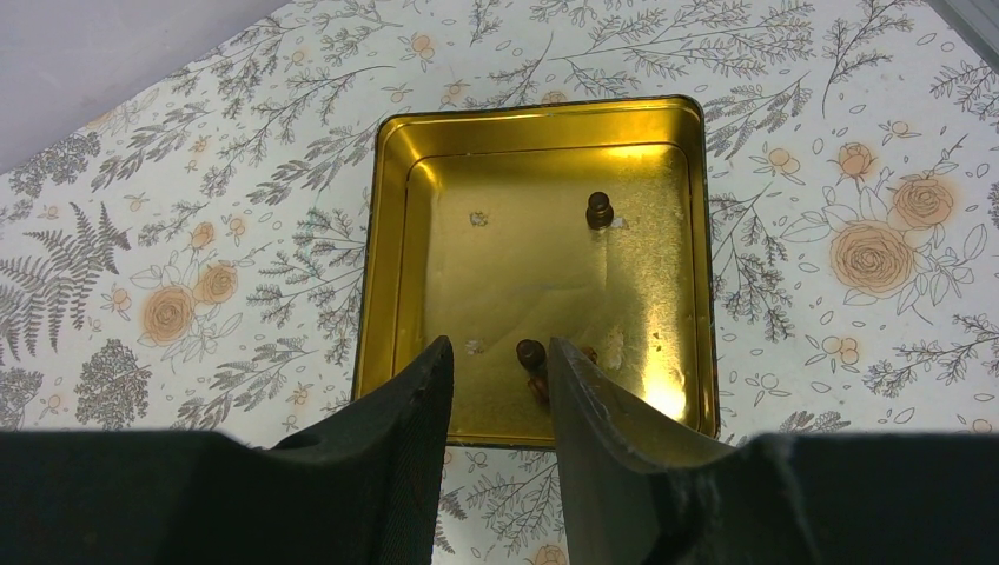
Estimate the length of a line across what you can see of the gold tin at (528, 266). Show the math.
True size: about 17.8 cm
Opposite edges: (521, 109), (538, 445)
Apparent size = sqrt((538 - 521)^2 + (445 - 109)^2) = 336 px
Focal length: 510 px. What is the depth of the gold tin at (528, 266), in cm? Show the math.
Distance from the camera = focal length * true size / apparent size = 510 * 17.8 / 336 = 27.0 cm
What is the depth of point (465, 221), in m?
0.309
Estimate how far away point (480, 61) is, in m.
0.335
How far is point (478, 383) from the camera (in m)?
0.286
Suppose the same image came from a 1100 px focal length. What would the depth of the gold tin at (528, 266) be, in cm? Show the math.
Distance from the camera = focal length * true size / apparent size = 1100 * 17.8 / 336 = 58.3 cm
